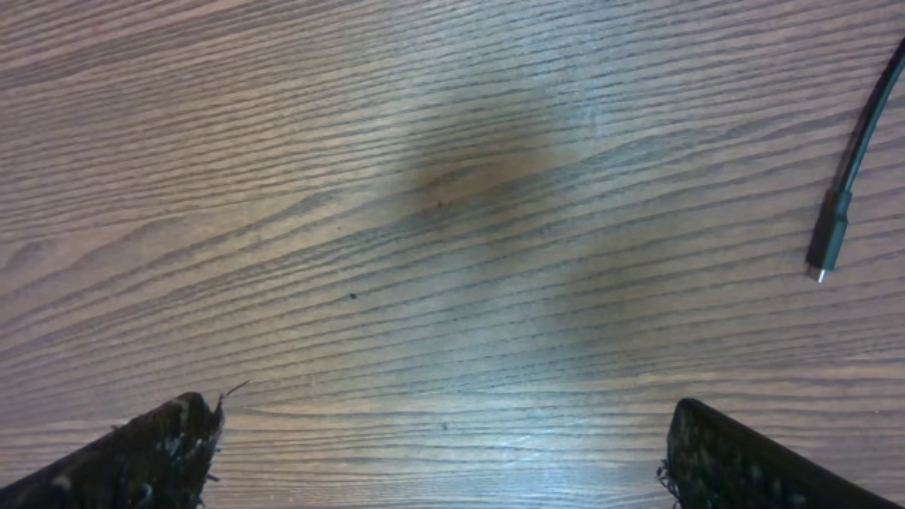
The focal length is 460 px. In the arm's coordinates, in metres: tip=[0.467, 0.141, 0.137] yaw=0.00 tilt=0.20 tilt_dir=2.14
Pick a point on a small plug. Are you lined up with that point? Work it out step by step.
Small plug: pixel (825, 248)
Spot straight below the gripper: (481, 250)
Gap right in the picture ≈ 0.155 m
Gap up in the picture ≈ 0.009 m
Picture right, in the arm's axes = (cos(yaw), sin(yaw)) = (cos(0.00), sin(0.00)) = (1.000, 0.000)
Picture up, in the arm's axes = (-sin(yaw), cos(yaw)) = (0.000, 1.000)
Move = gap right × picture right + gap up × picture up = 0.155 × (1.000, 0.000) + 0.009 × (0.000, 1.000) = (0.155, 0.009) m
Goal = tip + move = (0.467, 0.141) + (0.155, 0.009) = (0.622, 0.150) m
Length of the move = √(0.155² + 0.009²) = 0.155 m
Lined up (within 0.02 m)? 0.155 ≥ 0.02, so no
